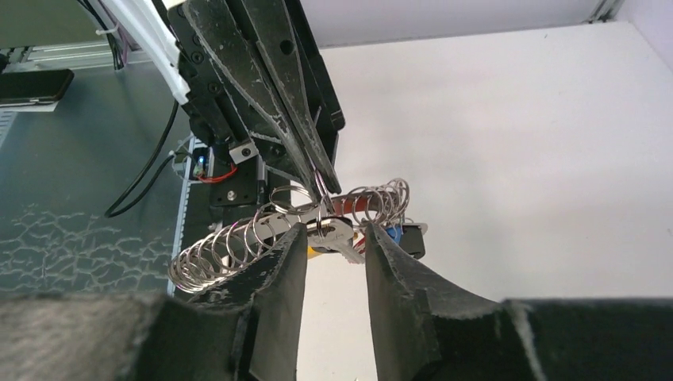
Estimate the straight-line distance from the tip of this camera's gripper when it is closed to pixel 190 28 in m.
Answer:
0.137

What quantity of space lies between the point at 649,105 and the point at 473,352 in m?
0.767

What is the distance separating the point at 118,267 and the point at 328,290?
0.965 ft

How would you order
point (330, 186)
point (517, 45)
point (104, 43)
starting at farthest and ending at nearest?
1. point (104, 43)
2. point (517, 45)
3. point (330, 186)

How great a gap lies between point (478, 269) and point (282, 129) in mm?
385

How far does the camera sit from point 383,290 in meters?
0.079

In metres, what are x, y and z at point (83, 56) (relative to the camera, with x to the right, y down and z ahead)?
(-0.530, -0.277, 0.699)

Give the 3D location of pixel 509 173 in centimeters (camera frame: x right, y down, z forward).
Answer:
(26.3, -2.7, 52.6)

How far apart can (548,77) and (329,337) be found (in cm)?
59.2

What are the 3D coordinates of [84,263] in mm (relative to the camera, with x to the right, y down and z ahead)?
(-360, 102, 476)

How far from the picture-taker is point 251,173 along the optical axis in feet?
1.749

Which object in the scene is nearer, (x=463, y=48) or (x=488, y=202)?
(x=488, y=202)

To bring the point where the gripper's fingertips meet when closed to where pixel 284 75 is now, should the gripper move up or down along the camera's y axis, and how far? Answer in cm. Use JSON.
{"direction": "up", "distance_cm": 7.6}

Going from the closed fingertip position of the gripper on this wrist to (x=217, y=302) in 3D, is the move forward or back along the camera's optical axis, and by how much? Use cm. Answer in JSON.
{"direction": "back", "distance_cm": 8.1}

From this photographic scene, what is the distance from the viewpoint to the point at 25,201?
0.532m

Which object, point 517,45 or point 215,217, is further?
point 517,45

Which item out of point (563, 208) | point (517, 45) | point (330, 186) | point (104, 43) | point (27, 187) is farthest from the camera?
point (104, 43)

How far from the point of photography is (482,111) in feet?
1.935

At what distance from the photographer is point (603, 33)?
675 millimetres

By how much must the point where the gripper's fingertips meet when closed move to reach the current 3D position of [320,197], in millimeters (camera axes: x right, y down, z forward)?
(-7, -14, 9)

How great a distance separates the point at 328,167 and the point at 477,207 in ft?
1.311

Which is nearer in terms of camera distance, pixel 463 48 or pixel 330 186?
pixel 330 186

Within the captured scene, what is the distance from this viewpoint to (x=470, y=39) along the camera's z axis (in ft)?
2.242

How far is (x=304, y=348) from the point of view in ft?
1.367

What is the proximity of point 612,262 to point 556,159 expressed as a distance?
0.556 ft

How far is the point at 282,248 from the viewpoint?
10.9 cm

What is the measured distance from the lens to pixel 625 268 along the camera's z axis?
447 mm
